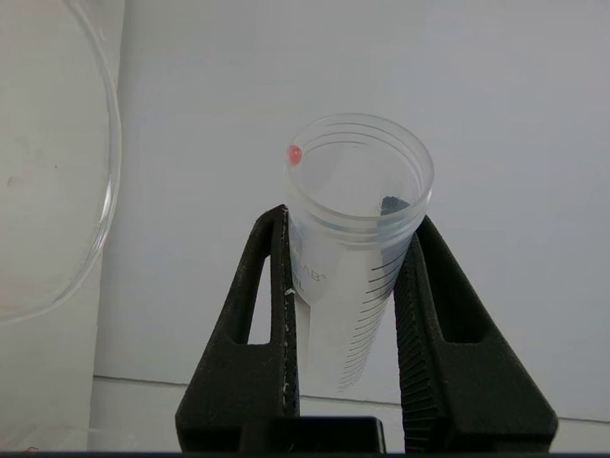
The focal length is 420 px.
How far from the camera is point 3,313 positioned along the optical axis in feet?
0.787

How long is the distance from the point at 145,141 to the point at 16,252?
0.160 m

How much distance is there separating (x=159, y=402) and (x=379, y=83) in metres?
0.358

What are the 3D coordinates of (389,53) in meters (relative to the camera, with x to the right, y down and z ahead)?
(0.076, -0.157, 0.371)

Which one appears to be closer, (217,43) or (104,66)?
(104,66)

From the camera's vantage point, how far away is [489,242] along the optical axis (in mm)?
381

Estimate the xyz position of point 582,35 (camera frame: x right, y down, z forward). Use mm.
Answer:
(251, -174, 371)

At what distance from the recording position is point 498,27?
1.215 feet

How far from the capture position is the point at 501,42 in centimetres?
37.1

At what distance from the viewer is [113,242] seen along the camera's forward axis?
37.8 cm

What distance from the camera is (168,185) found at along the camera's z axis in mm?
376

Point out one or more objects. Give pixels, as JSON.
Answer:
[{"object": "clear graduated plastic test tube", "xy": [356, 191]}, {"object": "clear glass beaker", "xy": [5, 159]}]

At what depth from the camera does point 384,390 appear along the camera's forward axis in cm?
38.7

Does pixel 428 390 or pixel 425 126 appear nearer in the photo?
pixel 428 390

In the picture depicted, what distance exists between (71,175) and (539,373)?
17.31 inches

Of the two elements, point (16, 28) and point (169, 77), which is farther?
point (169, 77)

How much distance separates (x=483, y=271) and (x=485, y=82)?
17.2 centimetres

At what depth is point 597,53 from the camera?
37.2 centimetres
